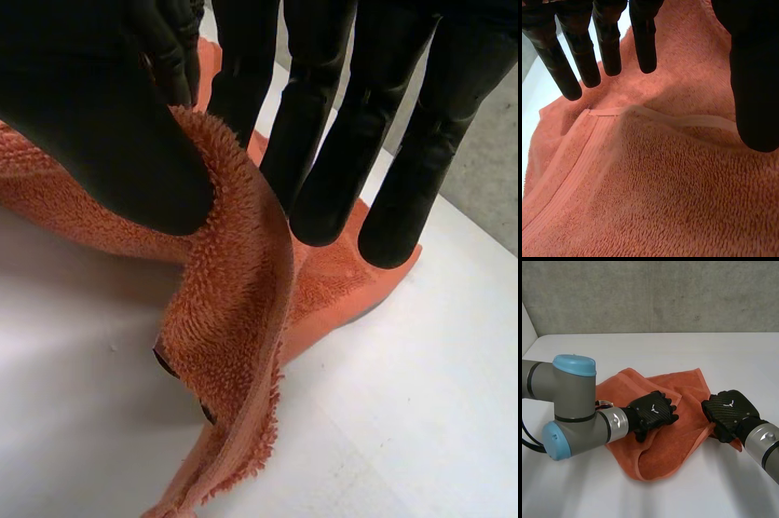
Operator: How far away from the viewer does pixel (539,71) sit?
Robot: 0.63 metres
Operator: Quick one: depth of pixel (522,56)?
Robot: 0.75 metres
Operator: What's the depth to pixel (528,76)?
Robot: 0.71 metres
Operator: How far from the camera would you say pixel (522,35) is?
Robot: 0.78 metres
